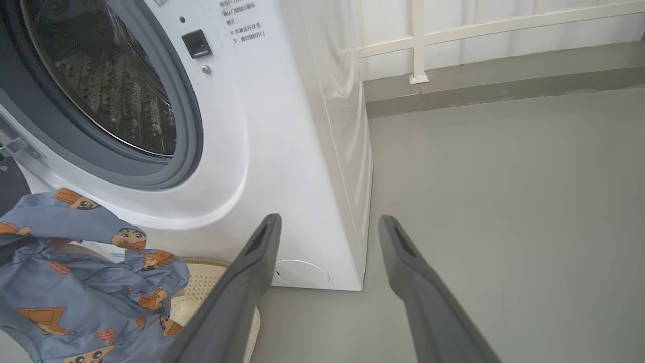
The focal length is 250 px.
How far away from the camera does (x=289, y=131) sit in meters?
0.247

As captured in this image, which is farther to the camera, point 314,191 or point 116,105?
point 116,105

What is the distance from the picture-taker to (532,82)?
759 mm

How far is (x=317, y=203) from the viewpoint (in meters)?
0.310

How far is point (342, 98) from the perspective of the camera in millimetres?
351

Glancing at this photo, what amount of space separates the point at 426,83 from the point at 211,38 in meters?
0.866

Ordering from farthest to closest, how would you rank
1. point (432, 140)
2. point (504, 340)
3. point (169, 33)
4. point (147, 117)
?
1. point (432, 140)
2. point (147, 117)
3. point (504, 340)
4. point (169, 33)

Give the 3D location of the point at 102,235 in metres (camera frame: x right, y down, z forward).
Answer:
(-0.246, 0.062, 0.264)

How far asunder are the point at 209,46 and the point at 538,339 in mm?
571

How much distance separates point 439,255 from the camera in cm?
48.5

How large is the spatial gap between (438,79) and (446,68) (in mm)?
100

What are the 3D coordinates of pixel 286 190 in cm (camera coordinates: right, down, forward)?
(-4.5, 1.3, 30.5)

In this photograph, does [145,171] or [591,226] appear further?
[591,226]

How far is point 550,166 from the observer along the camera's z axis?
0.568 m

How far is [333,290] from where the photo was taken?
18.43 inches

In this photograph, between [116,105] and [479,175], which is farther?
[479,175]

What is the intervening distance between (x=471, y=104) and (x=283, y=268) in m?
0.823

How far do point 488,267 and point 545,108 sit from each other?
0.606 m

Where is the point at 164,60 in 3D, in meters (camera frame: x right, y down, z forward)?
(-0.157, -0.119, 0.239)

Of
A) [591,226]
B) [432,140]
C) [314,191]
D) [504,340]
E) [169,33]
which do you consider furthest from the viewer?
[432,140]

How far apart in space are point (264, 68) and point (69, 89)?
43.3cm

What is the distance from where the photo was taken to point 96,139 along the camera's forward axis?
414 millimetres

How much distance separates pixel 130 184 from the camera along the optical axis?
389mm
